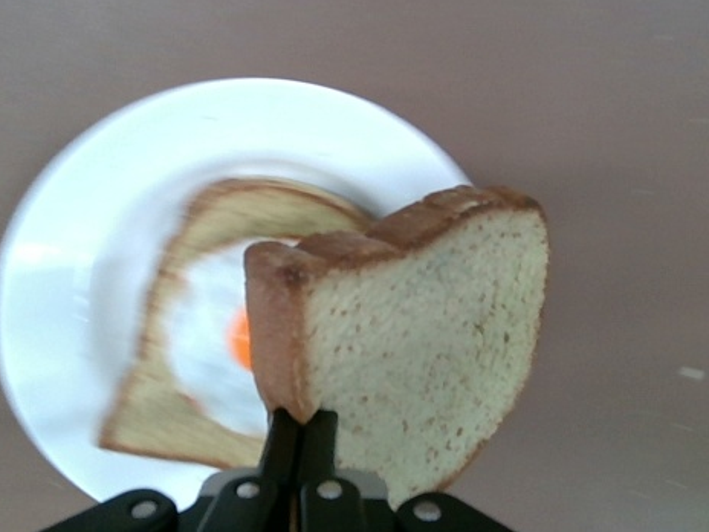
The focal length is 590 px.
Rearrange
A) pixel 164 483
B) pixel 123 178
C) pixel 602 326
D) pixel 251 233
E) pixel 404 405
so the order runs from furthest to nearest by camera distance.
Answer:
pixel 602 326, pixel 164 483, pixel 251 233, pixel 123 178, pixel 404 405

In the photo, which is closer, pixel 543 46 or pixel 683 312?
pixel 543 46

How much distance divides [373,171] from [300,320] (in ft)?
0.45

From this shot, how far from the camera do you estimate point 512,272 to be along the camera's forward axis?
0.660 feet

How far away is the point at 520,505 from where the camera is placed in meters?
0.37

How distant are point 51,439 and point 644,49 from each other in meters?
0.35

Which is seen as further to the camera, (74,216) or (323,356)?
(74,216)

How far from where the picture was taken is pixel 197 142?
0.25 m

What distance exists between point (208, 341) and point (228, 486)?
0.553ft

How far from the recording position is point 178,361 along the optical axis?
288mm

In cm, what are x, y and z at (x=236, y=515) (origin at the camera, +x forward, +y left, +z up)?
(11.2, 2.2, -4.6)

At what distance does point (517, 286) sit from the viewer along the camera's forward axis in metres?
0.21

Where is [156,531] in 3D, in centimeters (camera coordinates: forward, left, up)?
(10.8, 3.5, -4.7)

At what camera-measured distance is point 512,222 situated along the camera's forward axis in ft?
0.64

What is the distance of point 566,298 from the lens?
32.9 centimetres

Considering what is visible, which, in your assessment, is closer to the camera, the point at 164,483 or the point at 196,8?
the point at 196,8

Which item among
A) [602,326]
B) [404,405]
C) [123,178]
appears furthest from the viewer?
[602,326]

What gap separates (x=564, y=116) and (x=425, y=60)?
0.258 ft

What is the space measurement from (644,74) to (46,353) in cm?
32.1

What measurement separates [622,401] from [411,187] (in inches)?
7.83

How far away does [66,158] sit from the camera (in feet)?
0.79

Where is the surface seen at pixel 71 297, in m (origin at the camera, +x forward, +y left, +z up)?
(0.265, 0.128, -0.014)

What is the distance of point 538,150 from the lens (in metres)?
0.30
